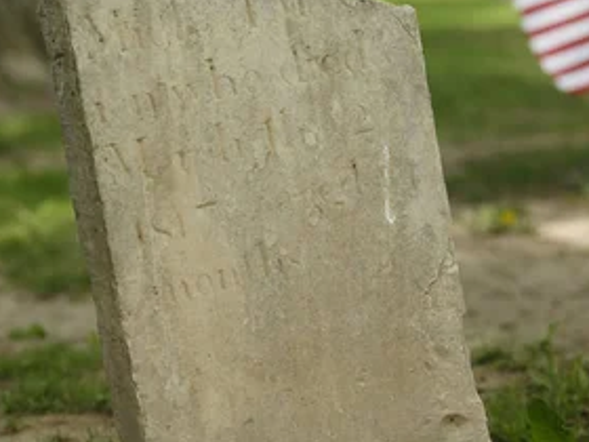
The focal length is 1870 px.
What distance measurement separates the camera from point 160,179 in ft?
12.4

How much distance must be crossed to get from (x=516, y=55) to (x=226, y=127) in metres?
11.3

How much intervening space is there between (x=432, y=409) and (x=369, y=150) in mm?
591

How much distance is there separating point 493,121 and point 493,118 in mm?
88

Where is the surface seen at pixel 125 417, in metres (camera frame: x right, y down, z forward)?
(-0.35, 0.41, 3.86)

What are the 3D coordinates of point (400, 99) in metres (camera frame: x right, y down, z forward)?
(0.23, -0.26, 4.06)

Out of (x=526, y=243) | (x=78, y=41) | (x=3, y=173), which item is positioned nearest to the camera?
(x=78, y=41)

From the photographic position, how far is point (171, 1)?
12.5 ft

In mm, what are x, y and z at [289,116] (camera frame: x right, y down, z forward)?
(-11, -220, 3956)

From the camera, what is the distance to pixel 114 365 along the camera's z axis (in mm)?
3843

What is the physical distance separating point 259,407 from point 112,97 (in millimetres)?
721

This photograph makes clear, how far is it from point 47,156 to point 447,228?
20.3ft

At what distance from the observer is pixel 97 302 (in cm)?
382

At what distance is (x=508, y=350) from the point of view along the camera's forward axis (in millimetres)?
5809

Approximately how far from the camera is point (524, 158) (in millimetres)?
9642

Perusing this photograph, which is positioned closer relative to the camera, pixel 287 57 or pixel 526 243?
pixel 287 57

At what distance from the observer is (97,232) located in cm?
376

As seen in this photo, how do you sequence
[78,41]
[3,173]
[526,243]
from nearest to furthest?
[78,41] → [526,243] → [3,173]

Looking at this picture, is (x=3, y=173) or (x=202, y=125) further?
(x=3, y=173)

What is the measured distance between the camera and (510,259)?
24.3ft

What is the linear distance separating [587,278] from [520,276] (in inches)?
10.1

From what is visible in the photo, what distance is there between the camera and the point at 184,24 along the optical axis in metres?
3.83
